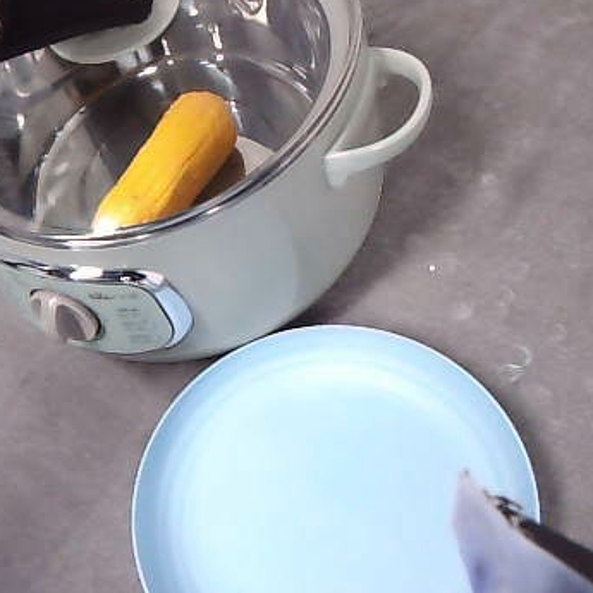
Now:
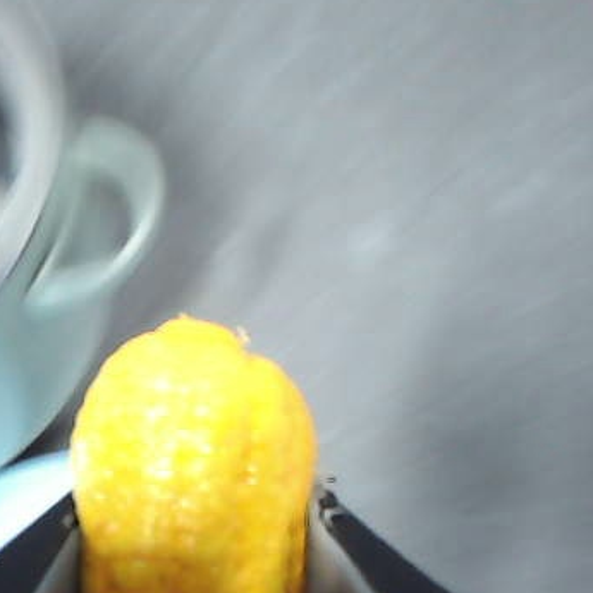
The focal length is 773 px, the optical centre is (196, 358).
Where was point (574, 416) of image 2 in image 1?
out of view
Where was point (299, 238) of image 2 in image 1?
[548, 175]
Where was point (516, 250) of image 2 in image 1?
out of view
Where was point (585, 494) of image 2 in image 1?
out of view
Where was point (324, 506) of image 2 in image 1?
on the gripper
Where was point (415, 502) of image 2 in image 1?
out of view
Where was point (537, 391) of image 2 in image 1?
out of view
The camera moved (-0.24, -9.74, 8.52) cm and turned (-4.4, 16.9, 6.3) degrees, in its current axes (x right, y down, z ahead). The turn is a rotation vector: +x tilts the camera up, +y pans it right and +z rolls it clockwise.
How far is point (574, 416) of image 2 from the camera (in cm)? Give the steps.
In image 1: out of view, so can't triangulate
Depth: about 36.7 cm
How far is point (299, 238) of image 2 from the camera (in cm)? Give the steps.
In image 1: (548, 175)
Lens distortion: small
Without the rotation = (548, 175) rotated by (4.4, -16.9, -6.3) degrees = (280, 105)
Shift in y = 105 - 238 = -133 px
Pixels from centre = 105 - 358 = -253 px
Depth = (focal length * move down - pixels from centre * move ahead) / shift = (773 * (-9.74) - (-253) * 8.52) / (-133) = (-7529.02 - (-2155.56)) / (-133) = -5373.46 / (-133) = 40.4 cm
